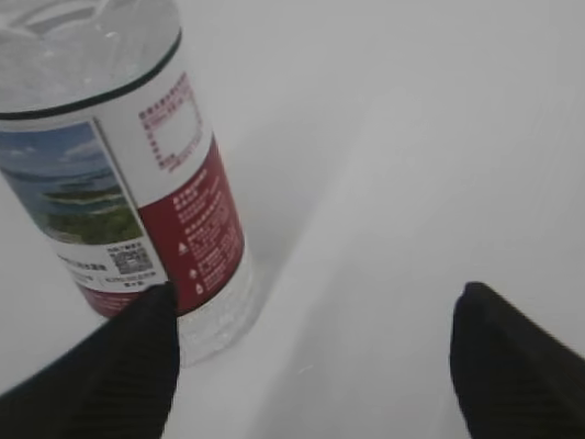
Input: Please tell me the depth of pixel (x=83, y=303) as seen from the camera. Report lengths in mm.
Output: 243 millimeters
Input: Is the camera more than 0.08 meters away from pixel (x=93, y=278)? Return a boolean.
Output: True
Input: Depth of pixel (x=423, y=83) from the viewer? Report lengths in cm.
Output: 32.6 centimeters
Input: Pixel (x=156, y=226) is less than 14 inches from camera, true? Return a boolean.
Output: True
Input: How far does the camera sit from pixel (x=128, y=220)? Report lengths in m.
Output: 0.154 meters
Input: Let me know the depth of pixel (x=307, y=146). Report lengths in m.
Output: 0.299 meters
